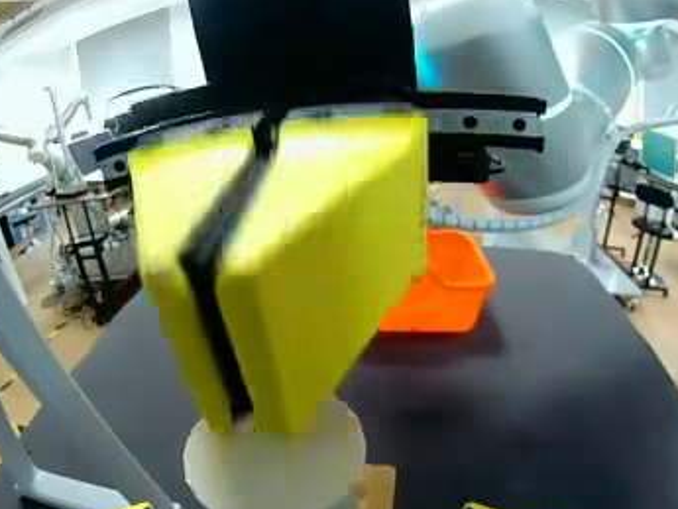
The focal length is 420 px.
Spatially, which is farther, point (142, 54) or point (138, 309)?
point (142, 54)

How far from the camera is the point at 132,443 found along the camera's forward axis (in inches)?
11.91

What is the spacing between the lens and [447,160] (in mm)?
125

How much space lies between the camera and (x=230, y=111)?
0.116 metres

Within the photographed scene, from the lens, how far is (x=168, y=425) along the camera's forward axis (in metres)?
0.323

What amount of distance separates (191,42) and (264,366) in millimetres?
5836

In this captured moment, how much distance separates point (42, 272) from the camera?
112.58 inches

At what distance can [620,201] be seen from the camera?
12.970 feet

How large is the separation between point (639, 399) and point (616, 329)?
0.132 m

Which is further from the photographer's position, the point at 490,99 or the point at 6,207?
the point at 6,207

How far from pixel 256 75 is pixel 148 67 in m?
6.038

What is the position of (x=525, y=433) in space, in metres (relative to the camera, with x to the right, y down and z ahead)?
(0.160, 0.140, 0.301)

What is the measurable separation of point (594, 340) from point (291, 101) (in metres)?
0.454

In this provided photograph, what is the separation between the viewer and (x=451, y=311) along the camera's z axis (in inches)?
16.57

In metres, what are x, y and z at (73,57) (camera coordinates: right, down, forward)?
(-3.760, -3.268, 4.880)

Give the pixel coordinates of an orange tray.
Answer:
[435, 280]

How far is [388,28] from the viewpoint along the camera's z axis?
0.113 m

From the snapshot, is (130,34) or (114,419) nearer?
(114,419)

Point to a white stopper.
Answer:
(276,468)
